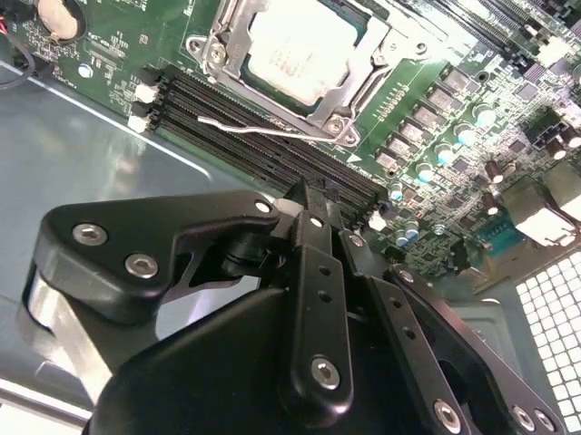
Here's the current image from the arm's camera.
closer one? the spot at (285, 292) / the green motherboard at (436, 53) spot at (285, 292)
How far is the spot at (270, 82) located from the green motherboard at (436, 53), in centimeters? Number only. 7.8
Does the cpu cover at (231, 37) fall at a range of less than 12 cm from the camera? no
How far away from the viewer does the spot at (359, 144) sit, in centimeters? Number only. 20.1
